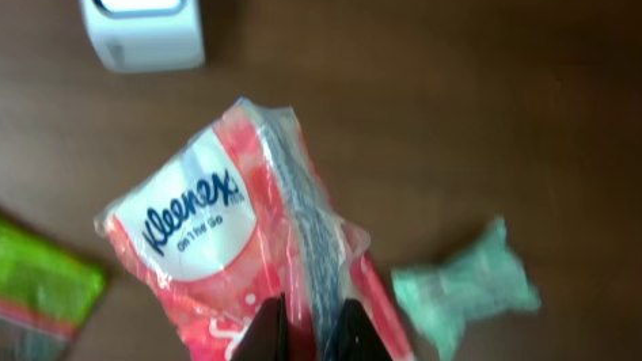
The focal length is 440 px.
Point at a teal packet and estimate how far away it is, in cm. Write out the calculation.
Position in the image: (454, 293)
Opposite edges: (412, 322), (521, 266)
Span in the image = sqrt((521 - 412)^2 + (322 - 266)^2) = 123 px
Physical span ≈ 11.5 cm
Depth = focal length * physical span / span in the image = 440 * 11.5 / 123 = 41.1 cm
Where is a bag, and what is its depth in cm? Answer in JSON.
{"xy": [2, 295], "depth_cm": 35.2}
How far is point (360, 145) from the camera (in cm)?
43.4
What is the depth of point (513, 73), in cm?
47.8
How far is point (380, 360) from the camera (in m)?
0.066
